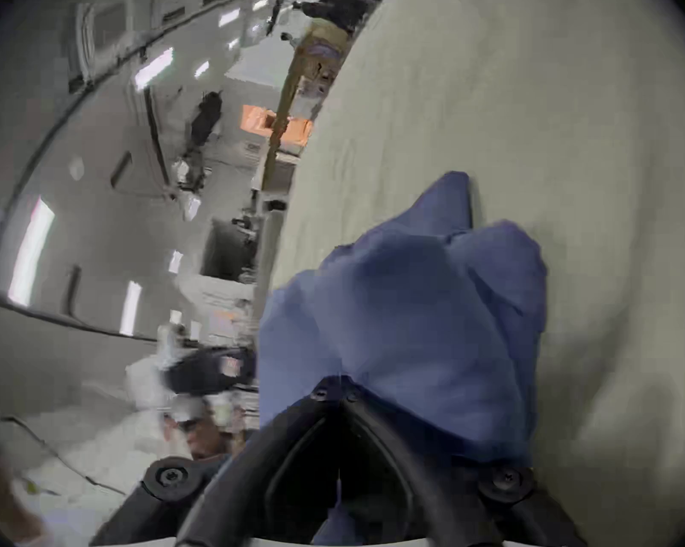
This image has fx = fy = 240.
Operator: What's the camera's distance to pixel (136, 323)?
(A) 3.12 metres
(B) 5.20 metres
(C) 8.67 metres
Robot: B
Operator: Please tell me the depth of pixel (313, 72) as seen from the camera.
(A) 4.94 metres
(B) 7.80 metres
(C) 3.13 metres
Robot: A
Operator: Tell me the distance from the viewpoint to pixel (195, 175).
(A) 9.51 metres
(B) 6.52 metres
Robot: B
